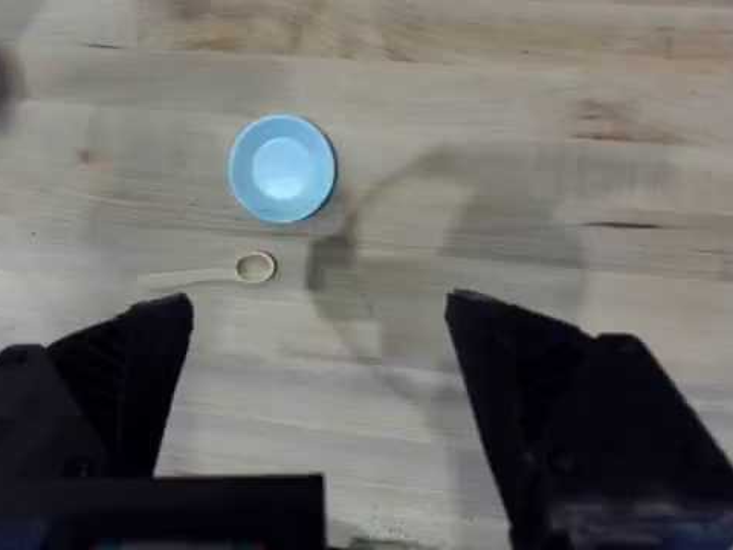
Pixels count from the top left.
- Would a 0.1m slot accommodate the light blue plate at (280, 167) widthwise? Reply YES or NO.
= YES
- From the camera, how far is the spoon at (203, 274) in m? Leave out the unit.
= 0.44
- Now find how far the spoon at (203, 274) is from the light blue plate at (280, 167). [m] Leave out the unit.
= 0.10
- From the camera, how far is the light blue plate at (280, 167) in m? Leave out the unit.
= 0.42
